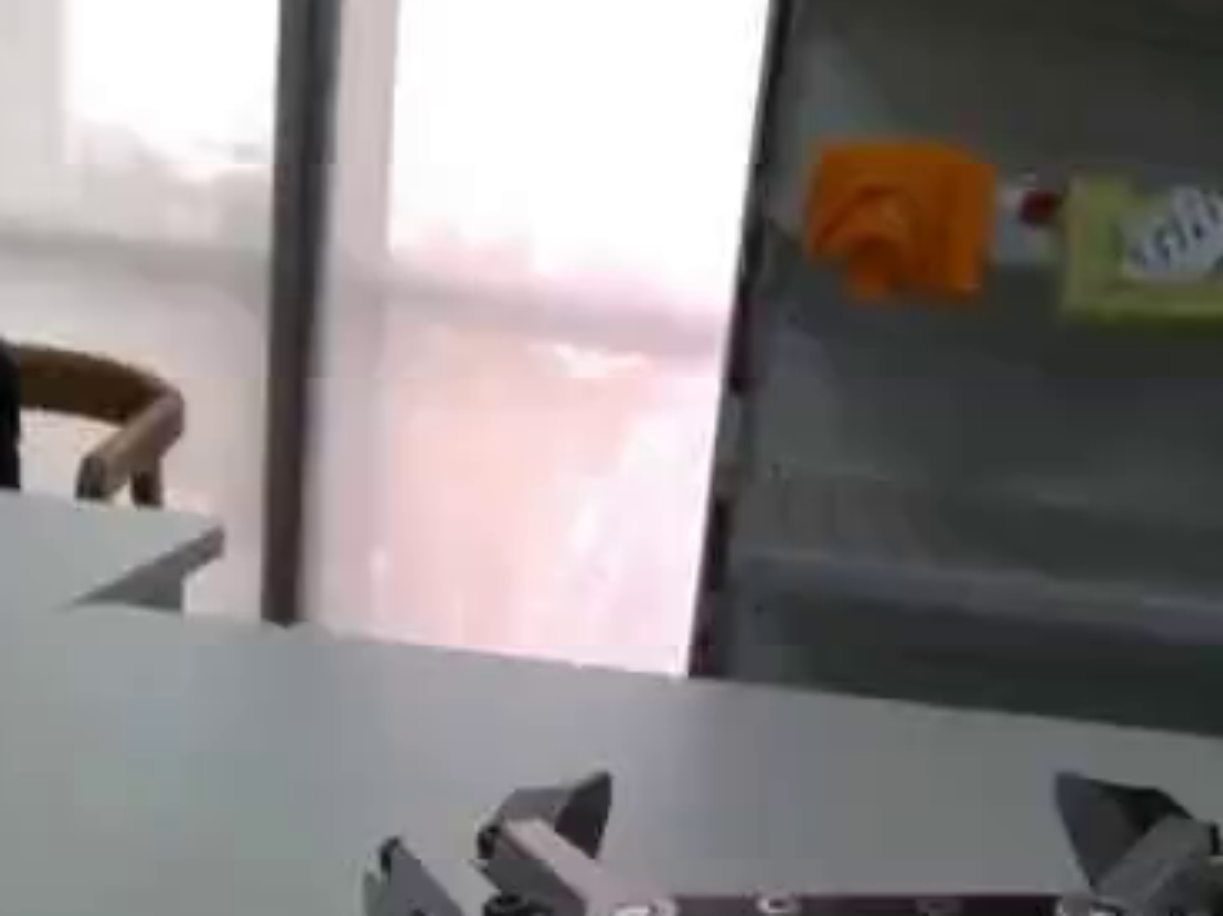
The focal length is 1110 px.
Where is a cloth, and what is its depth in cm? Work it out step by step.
Pixel: (907, 198)
Endpoints: (806, 222), (990, 222)
Size in pixels = 990 − 806 = 184 px
Physical size ≈ 18.2 cm
Distance from the camera = focal length × physical size / size in pixels = 1110 × 18.2 / 184 = 109.8 cm
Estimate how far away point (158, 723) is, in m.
0.498
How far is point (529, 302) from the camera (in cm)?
168.4
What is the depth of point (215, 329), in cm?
173.9
